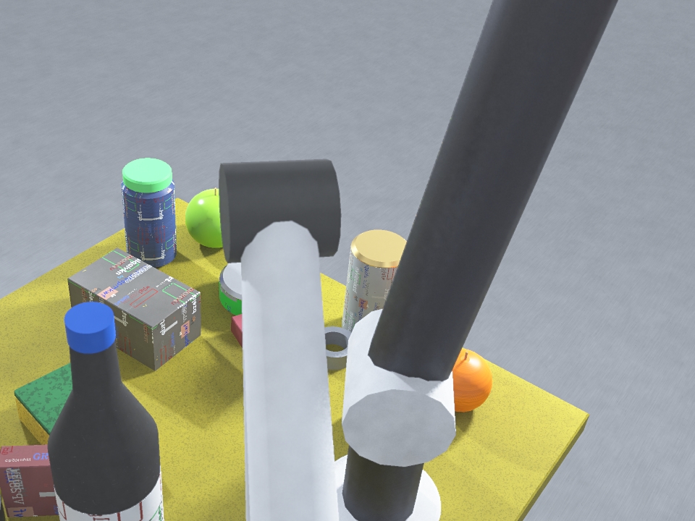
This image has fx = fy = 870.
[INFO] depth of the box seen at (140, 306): 91.3 cm.
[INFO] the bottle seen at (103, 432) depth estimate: 58.0 cm.
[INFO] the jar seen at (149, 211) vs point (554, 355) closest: The jar seen at (149, 211).
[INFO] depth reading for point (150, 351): 91.3 cm.
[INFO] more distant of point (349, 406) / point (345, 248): Point (345, 248).
